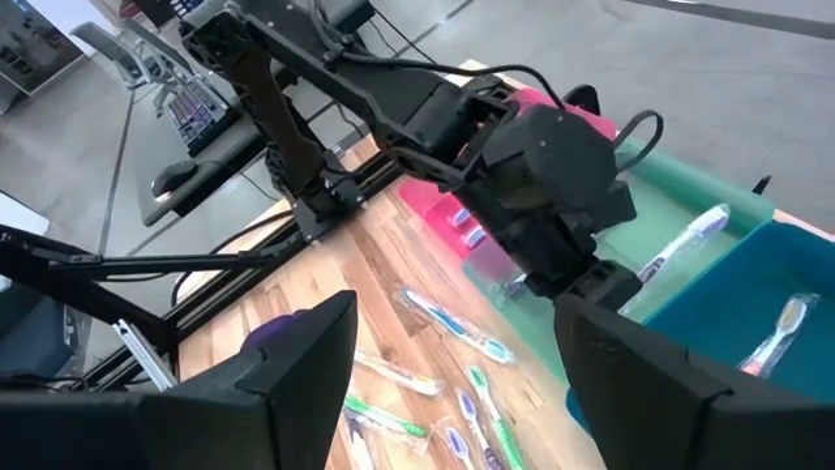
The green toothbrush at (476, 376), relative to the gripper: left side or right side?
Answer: Right.
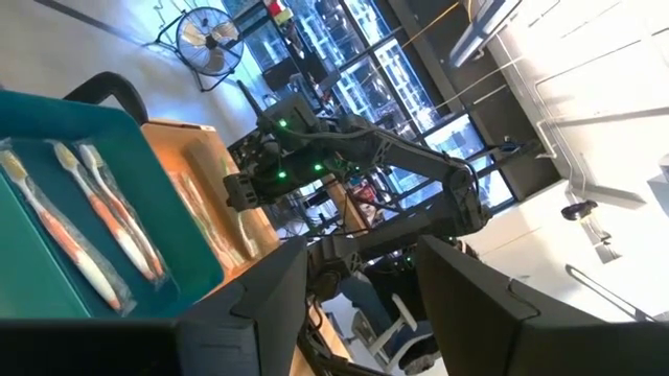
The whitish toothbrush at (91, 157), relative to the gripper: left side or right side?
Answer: Left.
